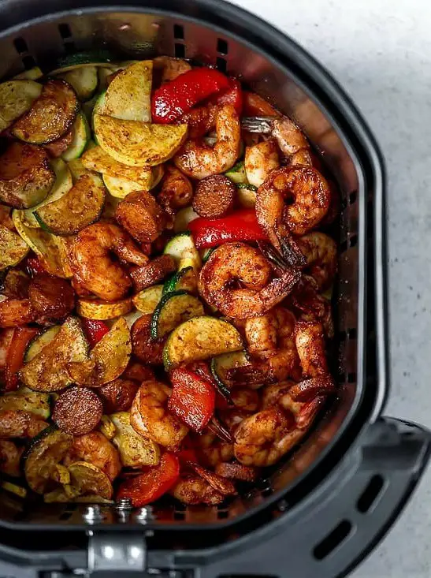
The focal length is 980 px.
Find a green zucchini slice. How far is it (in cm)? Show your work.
Location: (200, 341)
Edge pixels: (163, 352), (237, 331)
Size in the image = sqrt((237 - 163)^2 + (352 - 331)^2) = 77 px
Actual size ≈ 4.4 cm
Depth = focal length * actual size / size in the image = 980 * 4.4 / 77 = 56.0 cm
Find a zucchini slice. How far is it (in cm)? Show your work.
Location: (139, 140)
Edge pixels: (95, 135), (181, 145)
Size in the image = sqrt((181 - 95)^2 + (145 - 135)^2) = 87 px
Actual size ≈ 5.0 cm
Depth = focal length * actual size / size in the image = 980 * 5.0 / 87 = 56.3 cm
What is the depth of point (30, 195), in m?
0.57
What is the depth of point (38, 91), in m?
0.57
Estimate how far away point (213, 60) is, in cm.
57.0
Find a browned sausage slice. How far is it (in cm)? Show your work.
Location: (77, 411)
Edge pixels: (57, 424), (98, 397)
Size in the image = sqrt((98 - 57)^2 + (424 - 397)^2) = 49 px
Actual size ≈ 2.9 cm
Depth = focal length * actual size / size in the image = 980 * 2.9 / 49 = 58.0 cm
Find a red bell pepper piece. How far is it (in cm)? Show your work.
Location: (186, 93)
Edge pixels: (151, 112), (221, 73)
Size in the image = sqrt((221 - 151)^2 + (112 - 73)^2) = 80 px
Actual size ≈ 4.7 cm
Depth = focal length * actual size / size in the image = 980 * 4.7 / 80 = 57.6 cm
